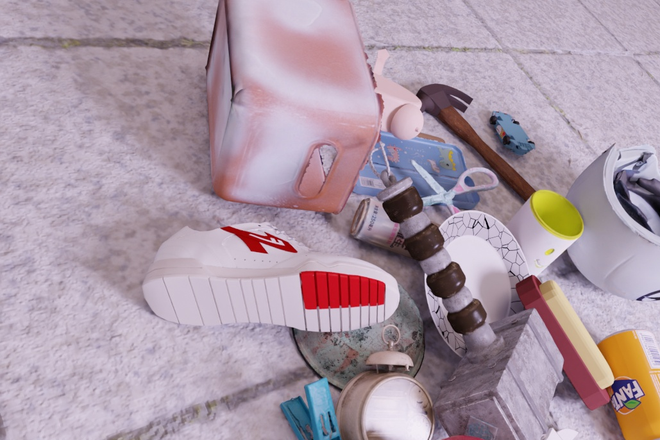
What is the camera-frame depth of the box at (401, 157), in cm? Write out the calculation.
Opposite edges: (356, 181), (479, 199)
Actual size across the line of sight ≈ 18.0 cm
Size in pixels = √((479 − 356)² + (199 − 181)²) = 124 px
Focal length ≈ 590 px
Distance = focal length × actual size / size in pixels = 590 × 18.0 / 124 = 85.6 cm
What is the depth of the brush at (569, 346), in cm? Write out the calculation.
Opposite edges: (529, 276), (608, 403)
Actual size across the line of sight ≈ 18.2 cm
Size in pixels = √((608 − 529)² + (403 − 276)²) = 150 px
Distance = focal length × actual size / size in pixels = 590 × 18.2 / 150 = 71.6 cm
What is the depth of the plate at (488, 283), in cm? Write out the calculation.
Opposite edges: (460, 211), (459, 356)
Actual size across the line of sight ≈ 17.9 cm
Size in pixels = √((460 − 459)² + (356 − 211)²) = 145 px
Distance = focal length × actual size / size in pixels = 590 × 17.9 / 145 = 72.8 cm
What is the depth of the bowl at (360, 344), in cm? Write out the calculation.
Opposite edges: (308, 366), (422, 319)
Actual size across the line of sight ≈ 13.4 cm
Size in pixels = √((422 − 308)² + (366 − 319)²) = 123 px
Distance = focal length × actual size / size in pixels = 590 × 13.4 / 123 = 64.3 cm
